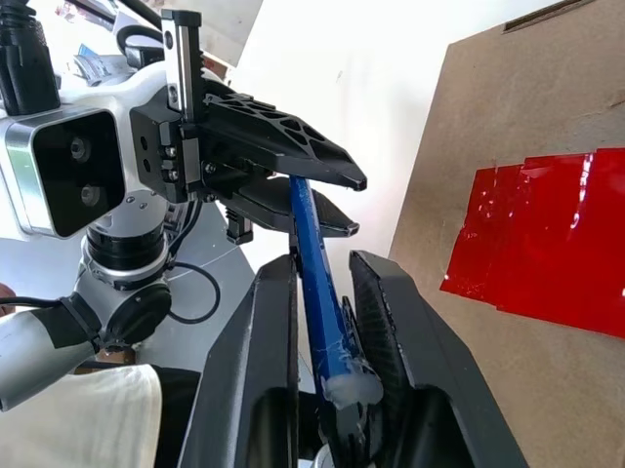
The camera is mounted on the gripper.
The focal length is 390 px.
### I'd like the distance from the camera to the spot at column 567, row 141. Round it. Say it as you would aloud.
eleven centimetres

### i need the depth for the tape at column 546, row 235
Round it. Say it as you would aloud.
eleven centimetres

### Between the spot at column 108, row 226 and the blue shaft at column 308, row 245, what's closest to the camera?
the blue shaft at column 308, row 245

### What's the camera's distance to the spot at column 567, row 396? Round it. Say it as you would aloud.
ten centimetres

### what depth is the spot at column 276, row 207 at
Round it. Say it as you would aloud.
fifteen centimetres

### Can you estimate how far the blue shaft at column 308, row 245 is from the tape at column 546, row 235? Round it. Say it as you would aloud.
seven centimetres

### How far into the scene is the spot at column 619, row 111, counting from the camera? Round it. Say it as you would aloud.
ten centimetres

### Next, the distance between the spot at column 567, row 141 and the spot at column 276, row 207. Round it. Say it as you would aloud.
ten centimetres

